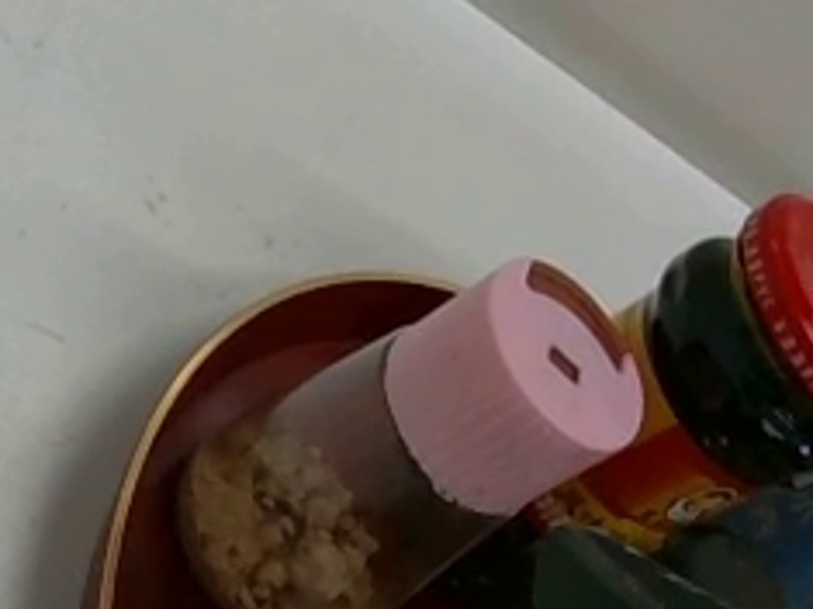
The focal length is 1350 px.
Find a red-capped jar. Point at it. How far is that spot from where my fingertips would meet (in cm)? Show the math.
Where the fingertips would meet: at (163, 561), depth ≈ 14.9 cm
Red-capped jar: at (780, 347), depth ≈ 30.2 cm
Ahead = object depth - fingertip depth = 30.2 - 14.9 = 15.3 cm
Right of the fingertips ≈ 13.4 cm
Down from the fingertips ≈ -3.1 cm
Total distance = √(ahead² + right² + down²) = √(15.3² + 13.4² + (-3.1)²) = 20.6 cm
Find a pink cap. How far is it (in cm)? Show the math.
Pixel: (513, 389)
Opposite edges: (457, 299), (567, 479)
Span in the image = √((567 - 457)² + (479 - 299)²) = 211 px
Actual span ≈ 4.4 cm
Depth = focal length × actual span / span in the image = 1350 × 4.4 / 211 = 28.2 cm
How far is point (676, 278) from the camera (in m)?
0.330
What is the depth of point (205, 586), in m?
0.334
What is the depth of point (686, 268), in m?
0.329
